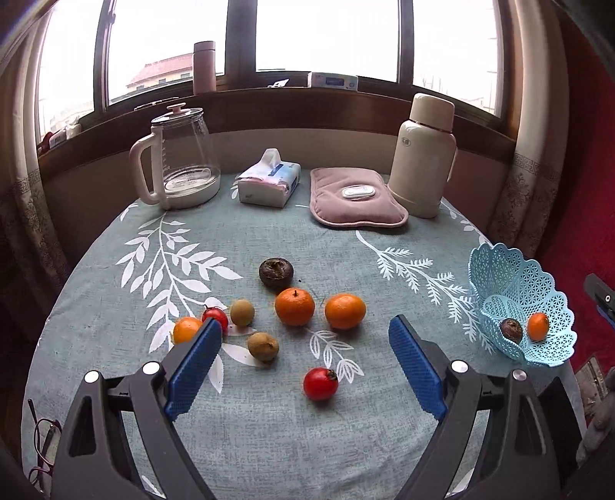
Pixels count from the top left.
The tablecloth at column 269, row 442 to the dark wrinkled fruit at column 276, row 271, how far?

Approximately 18.4 cm

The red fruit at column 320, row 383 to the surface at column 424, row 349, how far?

Approximately 11.5 cm

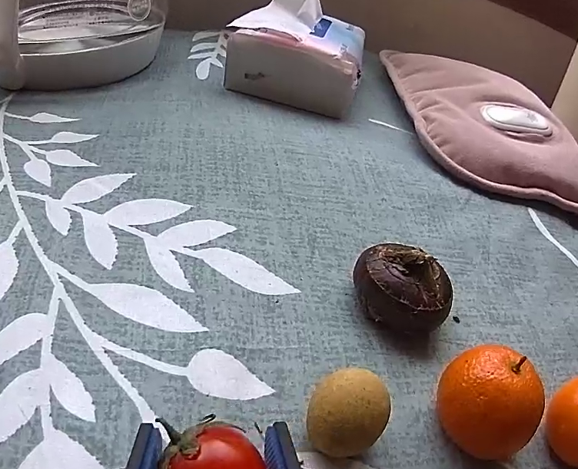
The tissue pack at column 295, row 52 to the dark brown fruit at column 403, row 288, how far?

Approximately 20.5 cm

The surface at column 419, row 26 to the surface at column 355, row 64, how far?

Approximately 27.9 cm

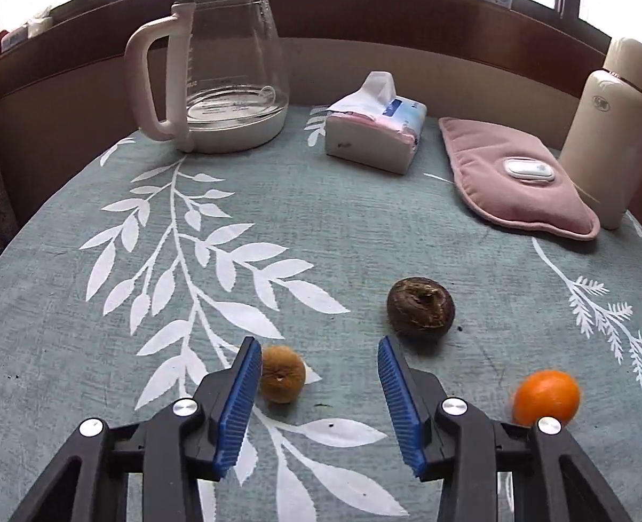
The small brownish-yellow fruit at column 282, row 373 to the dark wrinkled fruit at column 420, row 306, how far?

Approximately 8.5 cm

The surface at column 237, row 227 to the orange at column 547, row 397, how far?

Approximately 23.3 cm

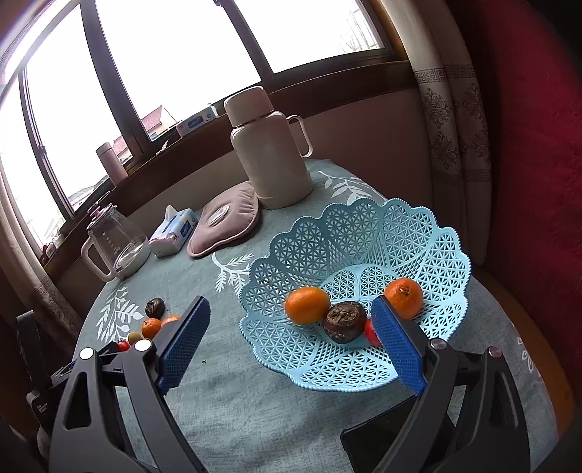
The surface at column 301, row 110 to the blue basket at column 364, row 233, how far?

Approximately 52.1 cm

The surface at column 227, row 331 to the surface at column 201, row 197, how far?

Approximately 53.4 cm

